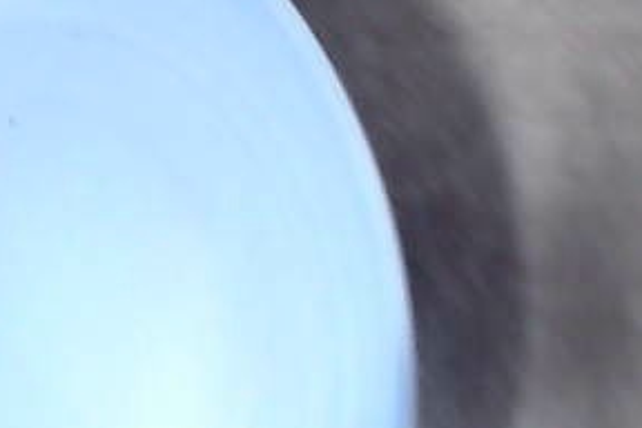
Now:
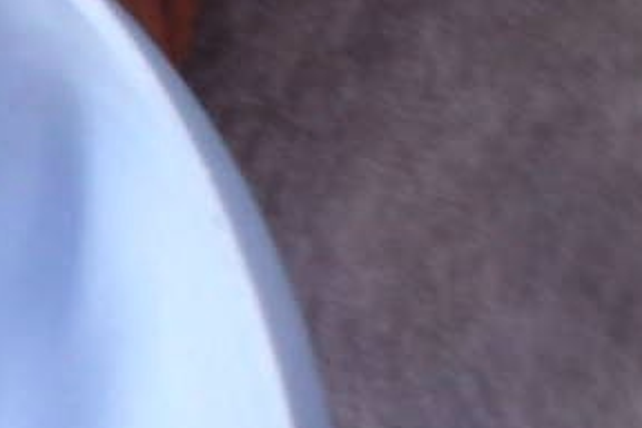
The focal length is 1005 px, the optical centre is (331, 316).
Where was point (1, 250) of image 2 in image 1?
out of view
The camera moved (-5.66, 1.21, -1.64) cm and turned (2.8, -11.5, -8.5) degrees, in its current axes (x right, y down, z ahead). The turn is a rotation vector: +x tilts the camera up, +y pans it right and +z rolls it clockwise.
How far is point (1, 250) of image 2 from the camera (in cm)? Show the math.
Match in image 1: out of view, so can't triangulate
Depth ≈ 17.2 cm
